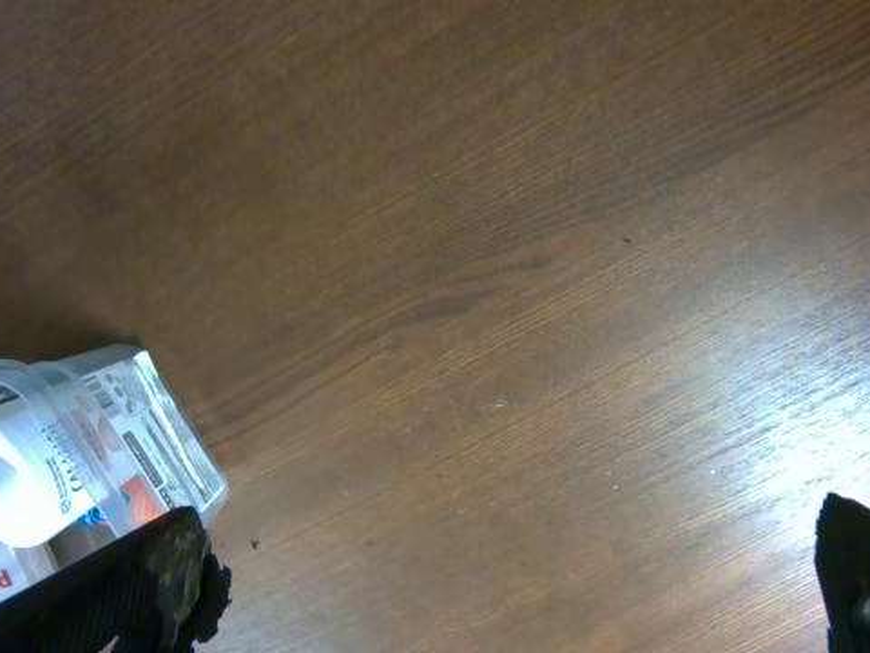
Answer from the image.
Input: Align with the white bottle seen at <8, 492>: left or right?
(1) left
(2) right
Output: 1
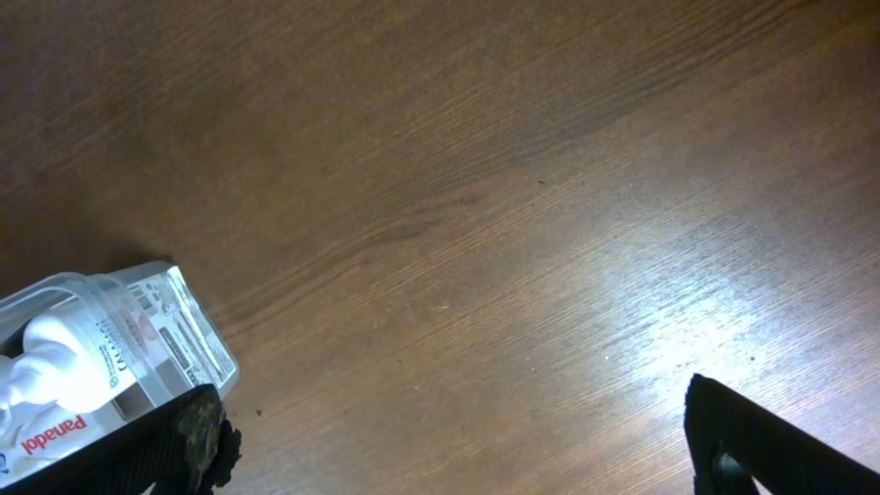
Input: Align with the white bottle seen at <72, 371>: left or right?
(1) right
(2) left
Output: 2
